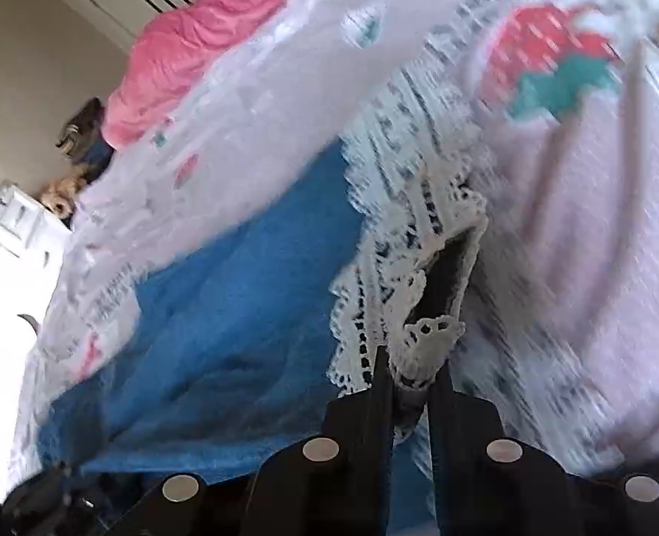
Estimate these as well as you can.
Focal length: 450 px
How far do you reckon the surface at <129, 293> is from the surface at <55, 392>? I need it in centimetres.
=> ~25.2 centimetres
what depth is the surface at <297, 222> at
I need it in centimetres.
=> ~24.4 centimetres
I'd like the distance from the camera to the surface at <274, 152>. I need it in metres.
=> ~0.396 metres
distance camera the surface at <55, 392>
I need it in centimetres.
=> ~57.8 centimetres
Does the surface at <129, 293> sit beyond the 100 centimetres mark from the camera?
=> No
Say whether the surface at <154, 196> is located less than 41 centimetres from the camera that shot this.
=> No
